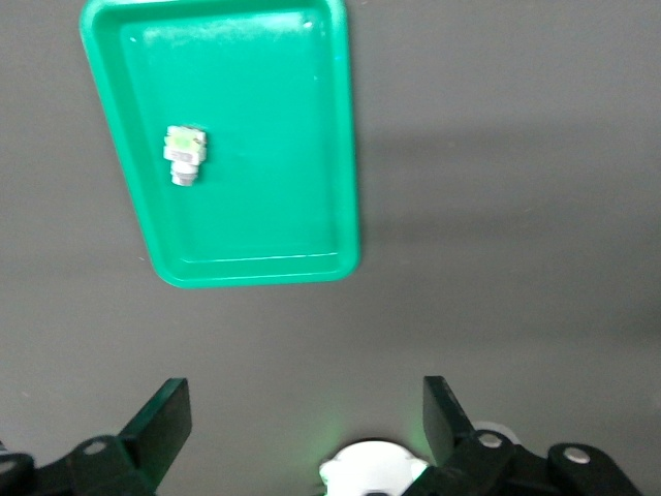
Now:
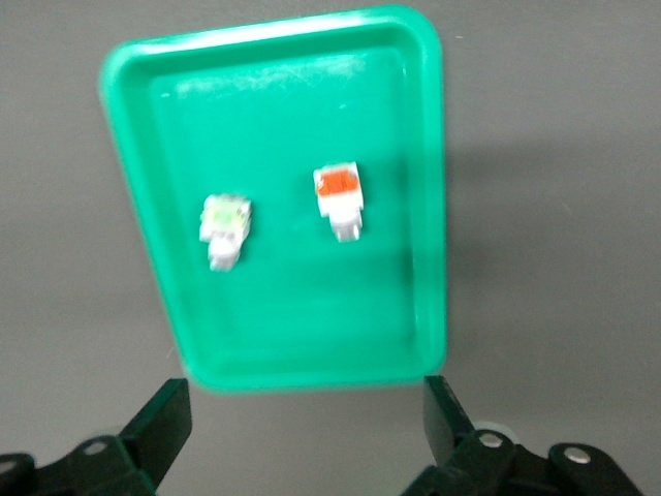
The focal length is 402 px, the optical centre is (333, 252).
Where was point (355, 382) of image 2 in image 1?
[289, 281]
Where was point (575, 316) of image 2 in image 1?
[461, 233]
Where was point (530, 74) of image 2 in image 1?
[419, 36]
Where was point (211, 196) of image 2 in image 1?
[172, 126]
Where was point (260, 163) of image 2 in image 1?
[212, 100]
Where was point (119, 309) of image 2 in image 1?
[99, 220]
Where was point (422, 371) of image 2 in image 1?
[341, 272]
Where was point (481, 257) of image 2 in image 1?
[387, 183]
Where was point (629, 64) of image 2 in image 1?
[492, 32]
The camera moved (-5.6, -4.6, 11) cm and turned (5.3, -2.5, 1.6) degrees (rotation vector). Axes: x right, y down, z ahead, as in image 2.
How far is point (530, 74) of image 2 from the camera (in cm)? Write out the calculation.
In image 1: (419, 36)
Lens distortion: small
Corrected for the turn = (419, 36) rotated by (-5.3, 2.5, -1.6) degrees = (428, 78)
Parallax in x = 428 - 530 = -102 px
Pixels from centre = 428 - 333 = 95 px
Depth = (focal length · move right - pixels from centre · move ahead) / parallax = (402 · (-5.6) - 95 · 11) / (-102) = (-2251.2 - 1045) / (-102) = -3296.2 / (-102) = 32.3 cm
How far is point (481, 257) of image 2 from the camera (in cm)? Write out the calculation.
In image 1: (387, 183)
Lens distortion: small
Corrected for the turn = (387, 183) rotated by (-5.3, 2.5, -1.6) degrees = (403, 219)
Parallax in x = 403 - 481 = -78 px
Pixels from centre = 403 - 333 = 70 px
Depth = (focal length · move right - pixels from centre · move ahead) / parallax = (402 · (-5.6) - 70 · 11) / (-78) = (-2251.2 - 770) / (-78) = -3021.2 / (-78) = 38.7 cm
